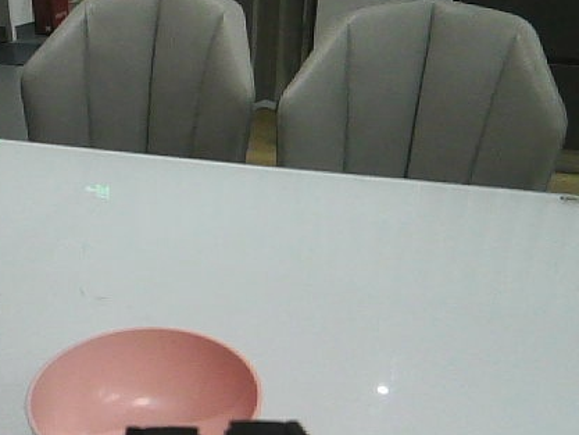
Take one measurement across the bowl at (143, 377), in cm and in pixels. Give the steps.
Actual size ≈ 13.3 cm
Edges: (35, 433), (252, 371)
Size in the image = √((252 - 35)² + (433 - 371)²) = 226 px
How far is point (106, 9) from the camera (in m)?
1.312
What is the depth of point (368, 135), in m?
1.222
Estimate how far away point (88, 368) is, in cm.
43.3
